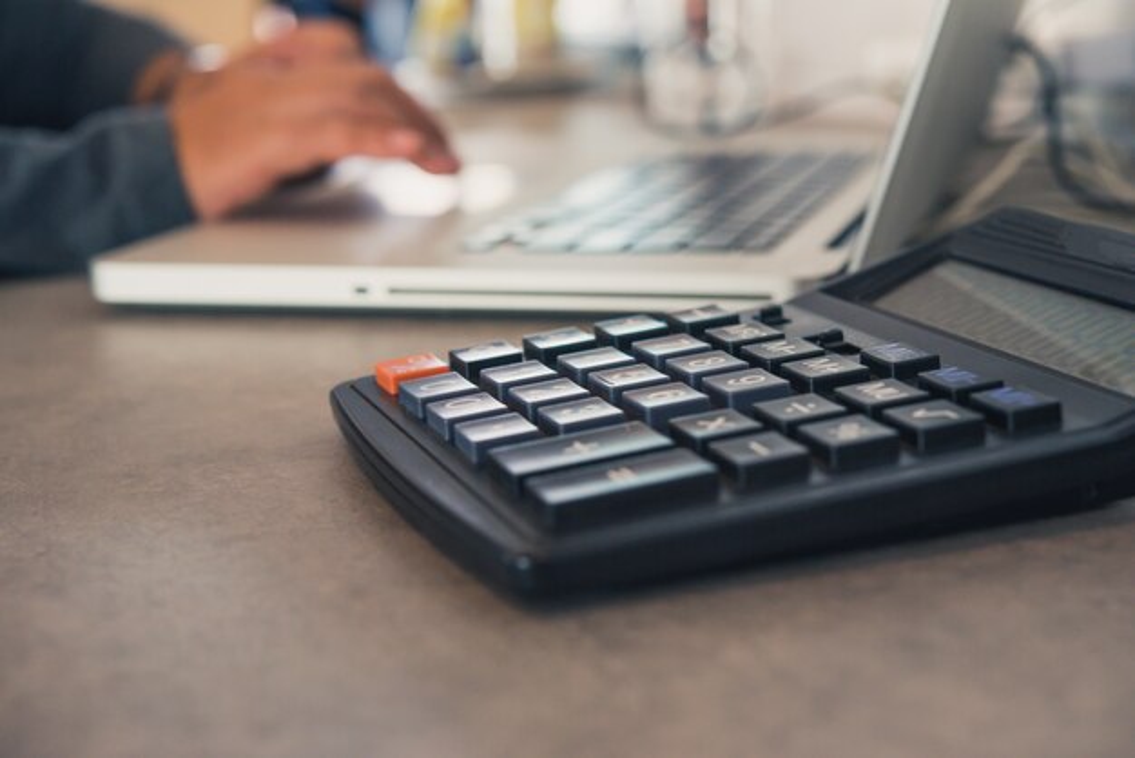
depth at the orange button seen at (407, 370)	0.389 m
